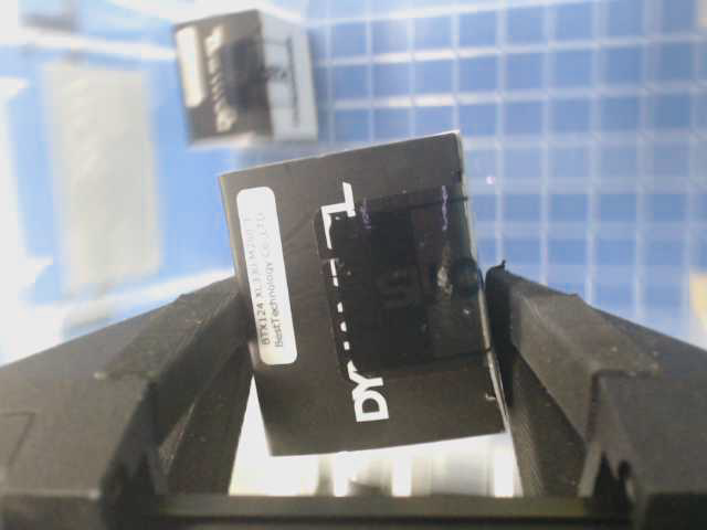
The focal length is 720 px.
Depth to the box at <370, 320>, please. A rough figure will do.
Somewhere near 13 cm.

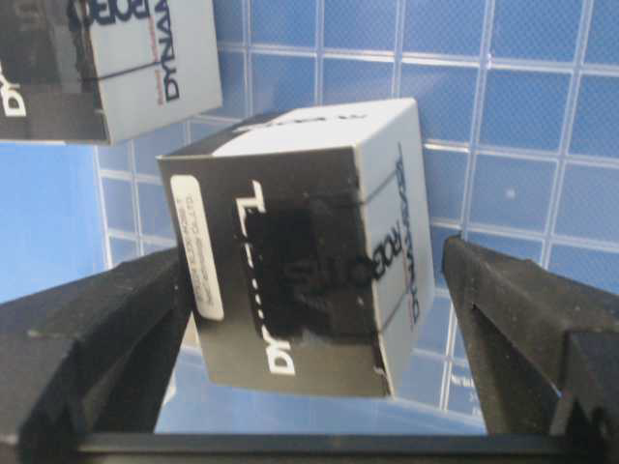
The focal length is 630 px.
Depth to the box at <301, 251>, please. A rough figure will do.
Somewhere near 13 cm.

